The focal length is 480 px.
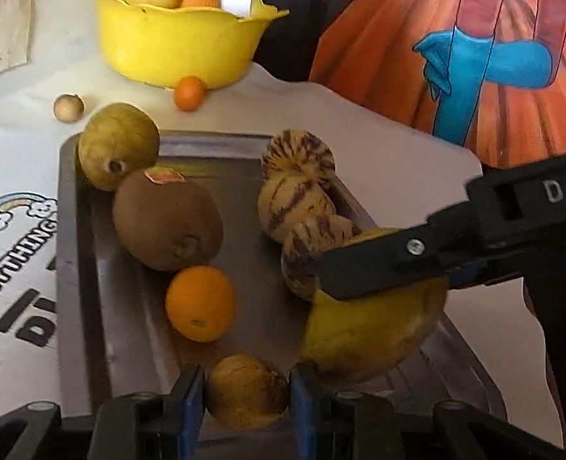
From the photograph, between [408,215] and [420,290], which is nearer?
[420,290]

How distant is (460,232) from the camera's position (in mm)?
140

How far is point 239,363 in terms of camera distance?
142mm

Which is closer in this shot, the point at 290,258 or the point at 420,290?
the point at 420,290

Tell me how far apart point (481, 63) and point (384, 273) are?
2.387 feet

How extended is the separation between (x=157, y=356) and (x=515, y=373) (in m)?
0.20

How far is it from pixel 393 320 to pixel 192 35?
1.137 ft

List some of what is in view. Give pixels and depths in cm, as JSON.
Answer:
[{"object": "brown kiwi", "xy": [169, 228], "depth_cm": 22.3}, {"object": "metal tray", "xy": [89, 266], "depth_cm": 23.1}, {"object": "small tan ball-shaped fruit", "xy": [68, 107], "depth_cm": 35.9}, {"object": "orange skirt", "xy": [516, 33], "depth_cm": 69.9}, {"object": "green-yellow pear", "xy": [117, 144], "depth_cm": 26.9}, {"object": "small orange", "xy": [201, 301], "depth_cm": 20.2}]

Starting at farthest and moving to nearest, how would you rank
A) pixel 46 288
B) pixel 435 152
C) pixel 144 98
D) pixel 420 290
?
pixel 435 152, pixel 144 98, pixel 46 288, pixel 420 290

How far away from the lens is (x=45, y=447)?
74 mm

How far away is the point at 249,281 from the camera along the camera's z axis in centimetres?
26.2

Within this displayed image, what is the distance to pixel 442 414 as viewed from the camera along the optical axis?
0.09 m

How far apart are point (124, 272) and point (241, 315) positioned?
0.07 meters

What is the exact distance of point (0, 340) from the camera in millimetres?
181

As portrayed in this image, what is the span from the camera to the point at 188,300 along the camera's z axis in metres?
0.20

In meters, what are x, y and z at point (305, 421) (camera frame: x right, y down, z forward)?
(0.006, 0.045, 0.106)

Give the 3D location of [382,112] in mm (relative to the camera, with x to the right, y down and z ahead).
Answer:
(180, -211, 827)

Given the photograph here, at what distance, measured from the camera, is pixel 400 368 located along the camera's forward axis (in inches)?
9.26
